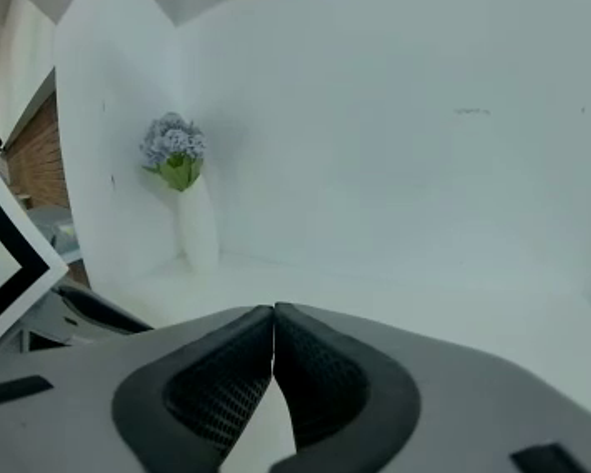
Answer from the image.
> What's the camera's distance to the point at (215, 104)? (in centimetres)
46cm.
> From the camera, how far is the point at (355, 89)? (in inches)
14in.
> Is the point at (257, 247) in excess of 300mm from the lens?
Yes.
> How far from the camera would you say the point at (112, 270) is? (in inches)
22in.
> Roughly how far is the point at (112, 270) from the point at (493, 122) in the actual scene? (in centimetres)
82cm.
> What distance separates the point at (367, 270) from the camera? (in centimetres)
45cm.
